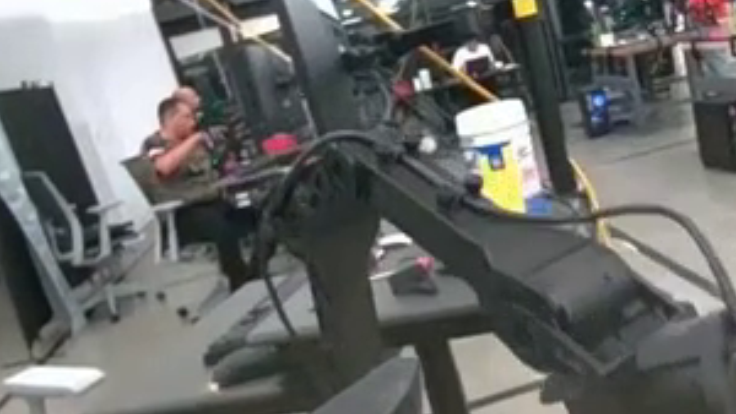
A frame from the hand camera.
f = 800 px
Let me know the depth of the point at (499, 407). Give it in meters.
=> 2.831 m.
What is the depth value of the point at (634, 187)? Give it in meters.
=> 5.132 m.
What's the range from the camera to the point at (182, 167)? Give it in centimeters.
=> 477.3 cm.
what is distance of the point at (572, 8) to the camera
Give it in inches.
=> 231.9 in.
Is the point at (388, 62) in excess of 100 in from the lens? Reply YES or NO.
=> NO.
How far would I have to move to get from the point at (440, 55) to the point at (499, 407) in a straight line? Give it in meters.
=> 1.825 m.
